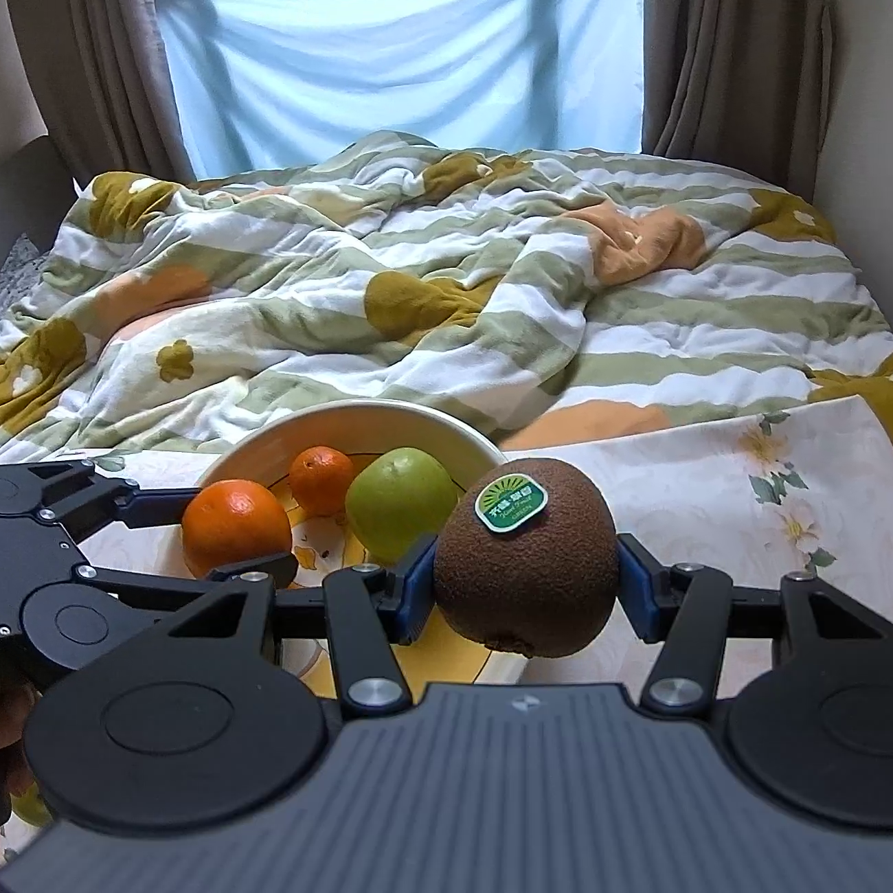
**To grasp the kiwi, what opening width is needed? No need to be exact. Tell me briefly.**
4 centimetres wide.

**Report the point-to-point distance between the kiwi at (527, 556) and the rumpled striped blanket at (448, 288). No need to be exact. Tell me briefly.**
Straight line: 59 centimetres.

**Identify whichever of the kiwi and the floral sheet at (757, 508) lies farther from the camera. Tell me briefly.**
The floral sheet is the farther one.

